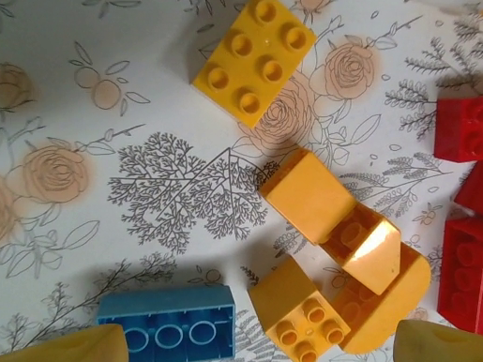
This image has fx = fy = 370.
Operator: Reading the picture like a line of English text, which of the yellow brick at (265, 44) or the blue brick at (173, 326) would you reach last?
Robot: The yellow brick
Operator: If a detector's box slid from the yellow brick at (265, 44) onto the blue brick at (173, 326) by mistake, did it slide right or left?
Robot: Left
